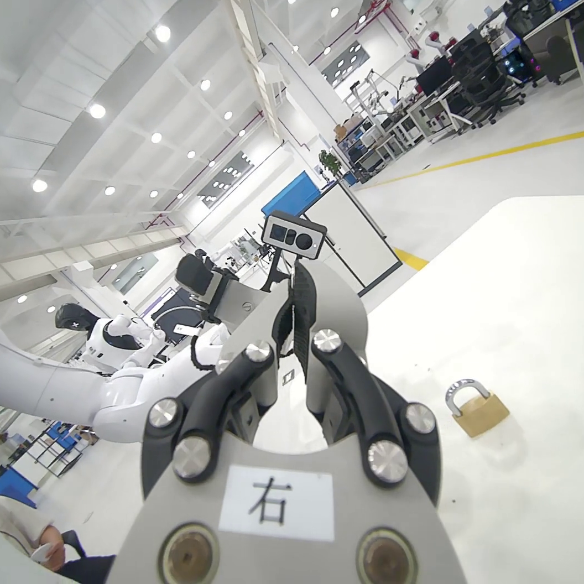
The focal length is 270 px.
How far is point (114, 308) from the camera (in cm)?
473.9
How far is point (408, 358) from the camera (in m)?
0.39
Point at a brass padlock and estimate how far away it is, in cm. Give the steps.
Pixel: (484, 412)
Edge pixels: (455, 420), (489, 392)
Size in pixels = sqrt((489 - 455)^2 + (420 - 392)^2) = 44 px
Physical size: about 4.1 cm
Distance from the camera = focal length * physical size / size in pixels = 270 * 4.1 / 44 = 25.2 cm
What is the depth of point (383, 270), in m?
2.22
